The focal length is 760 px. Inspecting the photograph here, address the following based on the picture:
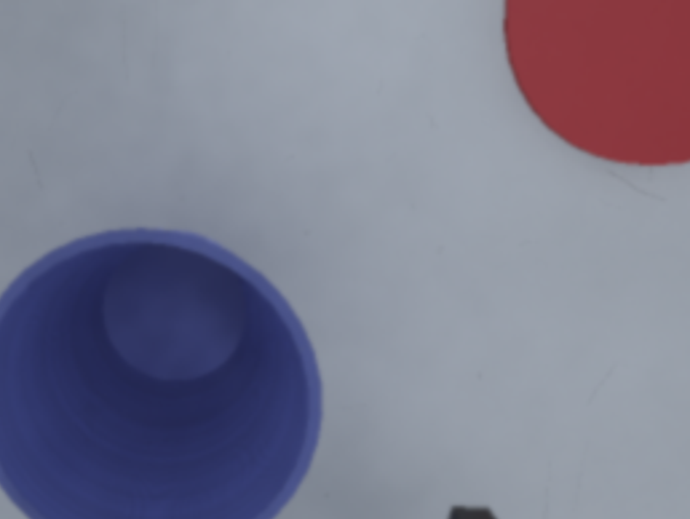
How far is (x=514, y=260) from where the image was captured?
28.2cm

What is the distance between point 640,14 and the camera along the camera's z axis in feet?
0.890

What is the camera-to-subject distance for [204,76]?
25.7 centimetres

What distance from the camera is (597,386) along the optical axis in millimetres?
293

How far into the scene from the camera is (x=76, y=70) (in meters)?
0.250

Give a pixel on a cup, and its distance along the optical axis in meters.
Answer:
(145,397), 0.249 meters

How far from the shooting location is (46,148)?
0.827 ft

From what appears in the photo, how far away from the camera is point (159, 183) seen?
10.23 inches

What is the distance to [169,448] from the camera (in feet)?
0.722
